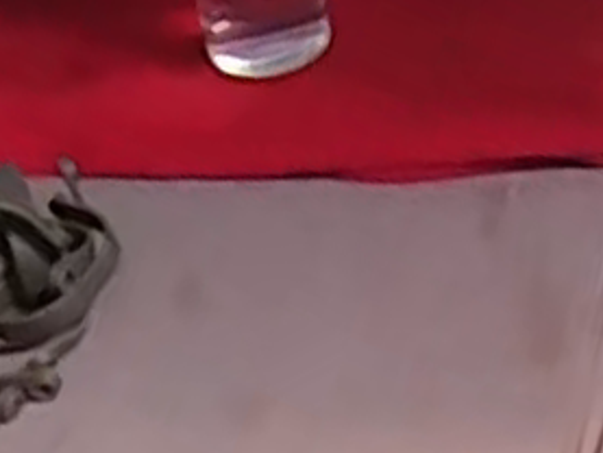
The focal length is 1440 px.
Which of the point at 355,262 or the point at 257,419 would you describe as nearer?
the point at 257,419

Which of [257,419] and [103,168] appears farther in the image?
[103,168]

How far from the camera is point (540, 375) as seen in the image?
24.29 inches

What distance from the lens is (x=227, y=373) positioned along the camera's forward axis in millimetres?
639

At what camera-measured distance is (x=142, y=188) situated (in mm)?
757

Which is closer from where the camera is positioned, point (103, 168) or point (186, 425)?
point (186, 425)

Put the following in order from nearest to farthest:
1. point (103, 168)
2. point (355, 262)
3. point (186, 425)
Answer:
1. point (186, 425)
2. point (355, 262)
3. point (103, 168)

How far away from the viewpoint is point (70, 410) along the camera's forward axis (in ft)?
2.089

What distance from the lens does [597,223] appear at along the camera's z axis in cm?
69.0

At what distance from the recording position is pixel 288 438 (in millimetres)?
609

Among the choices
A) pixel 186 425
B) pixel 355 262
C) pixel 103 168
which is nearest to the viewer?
pixel 186 425

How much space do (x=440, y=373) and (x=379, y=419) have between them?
0.036 metres

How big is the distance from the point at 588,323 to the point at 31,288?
26.3 centimetres

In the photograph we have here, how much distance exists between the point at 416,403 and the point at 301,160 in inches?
7.55

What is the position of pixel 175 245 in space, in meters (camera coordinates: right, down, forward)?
(-0.059, 0.008, 0.708)

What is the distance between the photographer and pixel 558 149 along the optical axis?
0.712 metres

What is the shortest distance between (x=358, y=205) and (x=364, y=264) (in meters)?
0.054

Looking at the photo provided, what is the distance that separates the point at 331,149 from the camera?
0.753 m

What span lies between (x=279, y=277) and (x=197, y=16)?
23.8cm

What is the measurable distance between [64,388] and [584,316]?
22.8 centimetres

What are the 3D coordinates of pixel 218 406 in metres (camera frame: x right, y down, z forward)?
(-0.033, 0.075, 0.626)

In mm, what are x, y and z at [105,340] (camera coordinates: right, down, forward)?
(-84, 49, 659)

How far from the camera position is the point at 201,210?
74.1cm
